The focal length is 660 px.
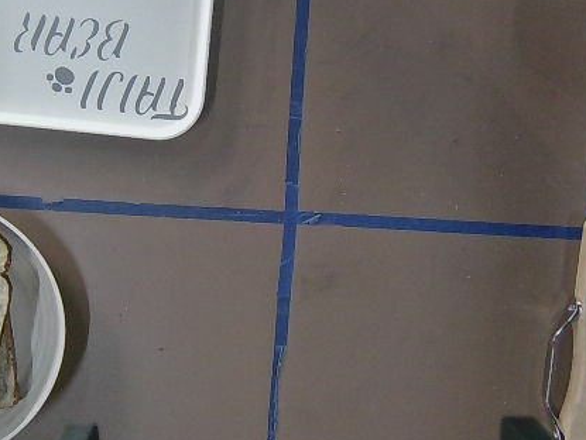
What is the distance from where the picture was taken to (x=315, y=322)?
0.52 m

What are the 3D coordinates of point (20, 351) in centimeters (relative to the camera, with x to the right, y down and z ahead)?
(-20.7, 10.1, 49.0)

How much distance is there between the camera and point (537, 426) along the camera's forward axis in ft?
0.47

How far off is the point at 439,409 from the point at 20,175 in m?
0.38

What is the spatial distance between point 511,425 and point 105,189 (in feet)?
1.31

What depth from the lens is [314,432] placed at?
52.8cm

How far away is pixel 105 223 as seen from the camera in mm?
494

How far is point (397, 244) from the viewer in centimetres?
51.8

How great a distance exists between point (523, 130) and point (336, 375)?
0.24 metres

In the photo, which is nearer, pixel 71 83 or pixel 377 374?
pixel 71 83

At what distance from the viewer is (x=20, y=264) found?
484 mm

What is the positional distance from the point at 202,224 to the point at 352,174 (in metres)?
0.12

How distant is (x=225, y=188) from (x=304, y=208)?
6.3 centimetres

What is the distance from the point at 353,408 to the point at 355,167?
0.19m

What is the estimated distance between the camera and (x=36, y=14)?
1.544 ft

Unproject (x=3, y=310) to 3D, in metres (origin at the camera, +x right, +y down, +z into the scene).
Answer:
(-0.212, 0.067, 0.470)

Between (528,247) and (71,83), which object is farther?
(528,247)

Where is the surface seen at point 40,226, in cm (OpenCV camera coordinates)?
(-19.3, 0.5, 49.0)

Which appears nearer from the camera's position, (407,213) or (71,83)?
(71,83)

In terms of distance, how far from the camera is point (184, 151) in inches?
19.44

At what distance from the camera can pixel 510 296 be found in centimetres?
53.0
